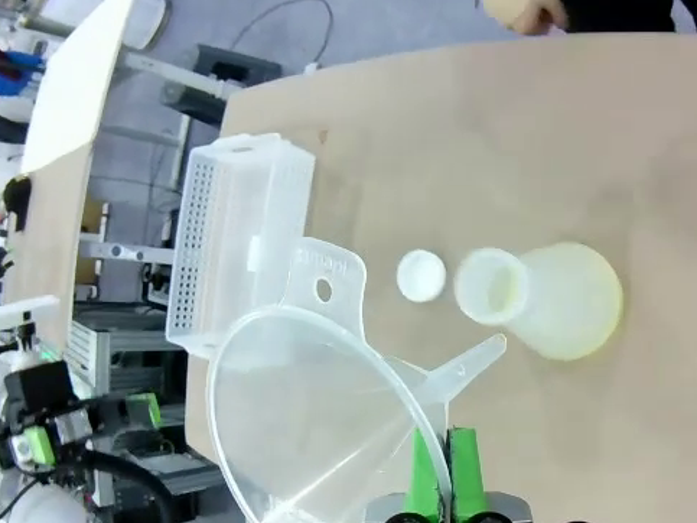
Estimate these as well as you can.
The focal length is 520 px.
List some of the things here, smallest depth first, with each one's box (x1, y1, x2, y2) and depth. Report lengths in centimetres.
1. translucent plastic bottle: [455, 243, 623, 361]; 34.8 cm
2. white bottle cap: [397, 248, 447, 302]; 54.0 cm
3. white plastic basket: [166, 134, 315, 358]; 72.0 cm

